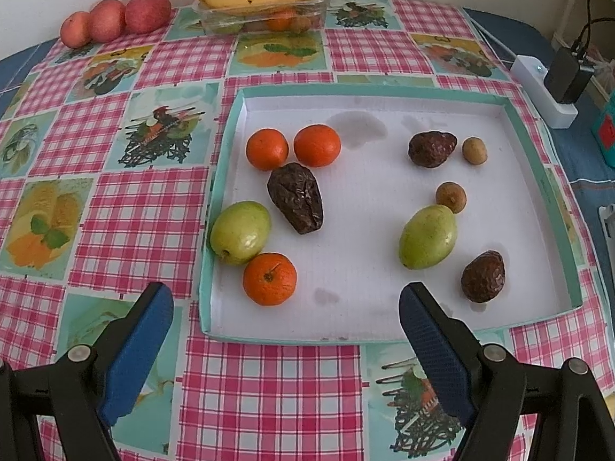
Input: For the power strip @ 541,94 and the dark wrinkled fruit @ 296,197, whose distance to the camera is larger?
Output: the power strip
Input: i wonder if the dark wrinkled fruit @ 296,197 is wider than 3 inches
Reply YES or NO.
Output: NO
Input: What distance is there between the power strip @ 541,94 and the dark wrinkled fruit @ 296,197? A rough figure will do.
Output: 14 inches
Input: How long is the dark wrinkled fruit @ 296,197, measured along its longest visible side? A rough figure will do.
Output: 2 inches
